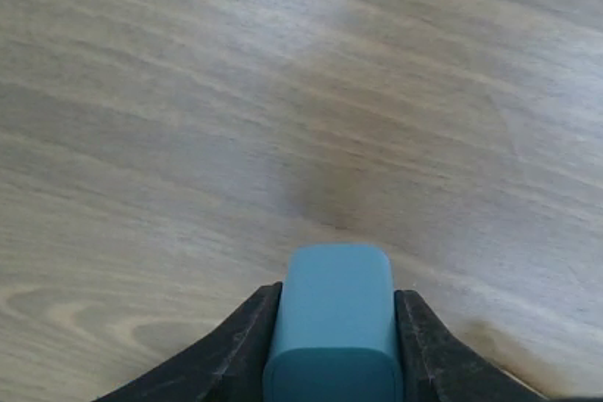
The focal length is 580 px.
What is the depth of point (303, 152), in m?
0.180
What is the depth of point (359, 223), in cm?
19.0
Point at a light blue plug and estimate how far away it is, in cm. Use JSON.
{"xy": [334, 388], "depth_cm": 11.5}
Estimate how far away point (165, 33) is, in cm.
16.6
